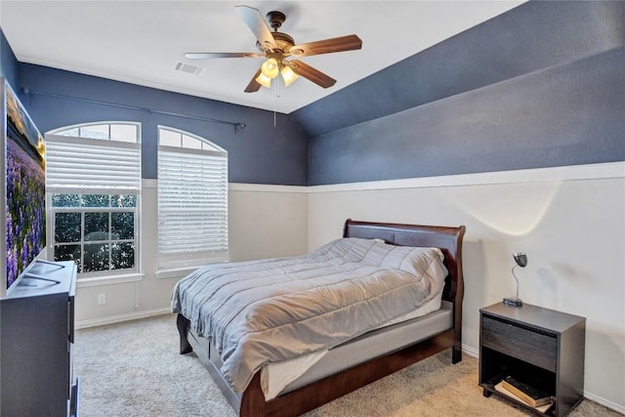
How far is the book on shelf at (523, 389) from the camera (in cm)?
223.4
